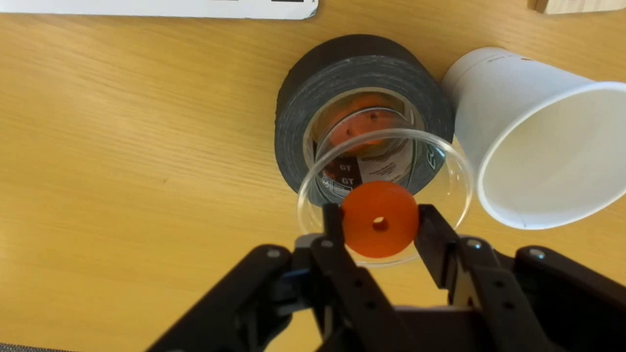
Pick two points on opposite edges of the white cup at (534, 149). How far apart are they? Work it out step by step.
Real size ~ 9.5 cm
Edges: (534, 61), (534, 229)
Size in the image = 229 - 61 = 168 px
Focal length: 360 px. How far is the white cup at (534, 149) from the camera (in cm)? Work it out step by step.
Distance from the camera = focal length * real size / size in the image = 360 * 9.5 / 168 = 20.4 cm
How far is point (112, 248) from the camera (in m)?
0.349
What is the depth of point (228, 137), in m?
0.285
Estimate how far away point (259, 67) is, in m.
0.254
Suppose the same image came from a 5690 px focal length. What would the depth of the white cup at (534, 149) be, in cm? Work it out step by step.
Distance from the camera = focal length * real size / size in the image = 5690 * 9.5 / 168 = 321.8 cm
